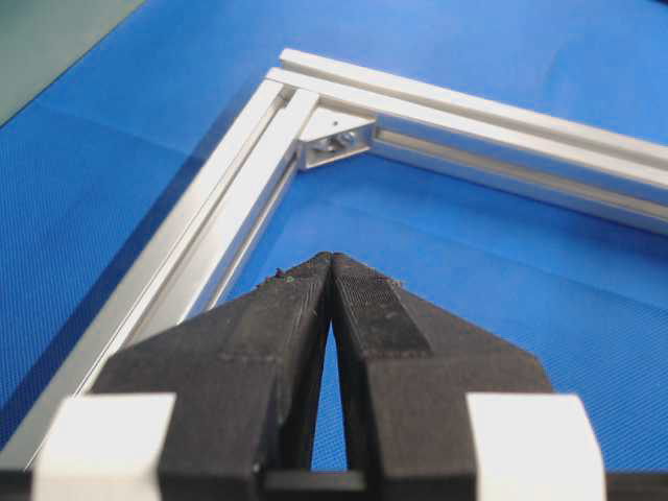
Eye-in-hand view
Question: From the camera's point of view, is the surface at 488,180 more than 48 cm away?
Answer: no

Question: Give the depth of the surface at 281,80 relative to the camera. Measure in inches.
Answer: 13 in

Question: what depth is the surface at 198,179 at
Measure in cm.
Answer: 27 cm

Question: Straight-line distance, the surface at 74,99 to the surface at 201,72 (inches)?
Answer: 3 in

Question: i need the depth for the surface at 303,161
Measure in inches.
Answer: 12 in

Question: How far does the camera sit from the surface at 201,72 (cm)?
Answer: 37 cm

